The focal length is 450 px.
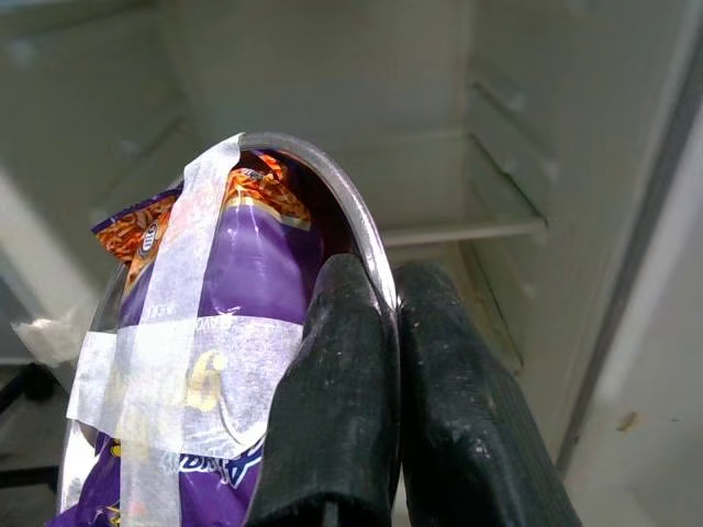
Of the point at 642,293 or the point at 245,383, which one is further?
the point at 642,293

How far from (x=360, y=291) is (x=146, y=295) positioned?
8.8 centimetres

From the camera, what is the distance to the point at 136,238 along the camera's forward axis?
0.559 ft

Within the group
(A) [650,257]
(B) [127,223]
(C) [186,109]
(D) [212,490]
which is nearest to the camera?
(D) [212,490]

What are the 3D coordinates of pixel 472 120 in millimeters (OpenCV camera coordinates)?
(141, -163, 511)

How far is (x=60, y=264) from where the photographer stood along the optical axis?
0.318m

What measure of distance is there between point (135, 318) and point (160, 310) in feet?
0.062

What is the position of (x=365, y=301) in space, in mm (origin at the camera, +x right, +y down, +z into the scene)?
(2, 7, 74)

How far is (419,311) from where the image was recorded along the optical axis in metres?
0.074

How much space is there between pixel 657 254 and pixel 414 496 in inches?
9.32

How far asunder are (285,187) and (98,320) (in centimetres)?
11.2

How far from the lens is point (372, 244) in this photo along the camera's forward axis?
0.097 m

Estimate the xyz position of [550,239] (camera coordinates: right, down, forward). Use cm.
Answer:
(16.3, -1.7, 35.9)

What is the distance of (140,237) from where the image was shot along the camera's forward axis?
17.0cm

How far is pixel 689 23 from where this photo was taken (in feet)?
0.643

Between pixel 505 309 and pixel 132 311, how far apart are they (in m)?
0.416

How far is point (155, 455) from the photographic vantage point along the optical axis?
11.3 centimetres

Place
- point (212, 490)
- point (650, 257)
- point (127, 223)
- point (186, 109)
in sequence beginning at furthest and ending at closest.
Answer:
point (186, 109), point (650, 257), point (127, 223), point (212, 490)

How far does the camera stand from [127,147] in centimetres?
41.1

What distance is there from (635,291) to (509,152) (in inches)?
7.98

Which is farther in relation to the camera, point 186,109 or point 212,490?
point 186,109

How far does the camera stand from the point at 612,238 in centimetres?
28.0
